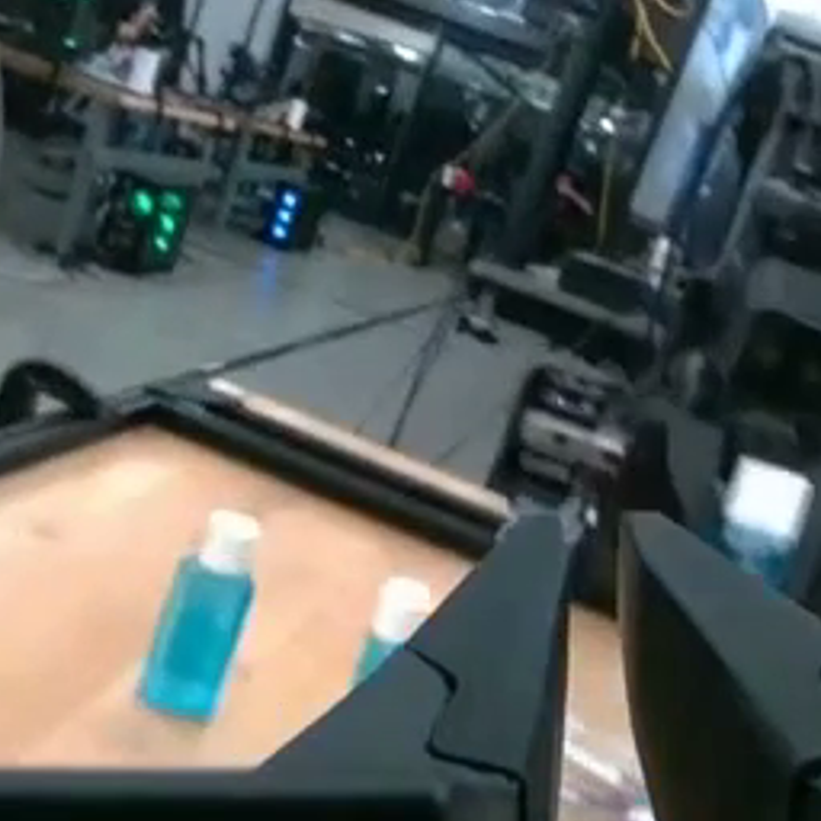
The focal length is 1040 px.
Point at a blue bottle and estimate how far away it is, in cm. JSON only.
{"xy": [206, 607], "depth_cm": 44.7}
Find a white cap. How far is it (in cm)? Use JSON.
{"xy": [235, 530], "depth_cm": 44.8}
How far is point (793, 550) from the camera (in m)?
0.354
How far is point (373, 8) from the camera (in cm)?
579.4
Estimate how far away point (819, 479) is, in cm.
37.9
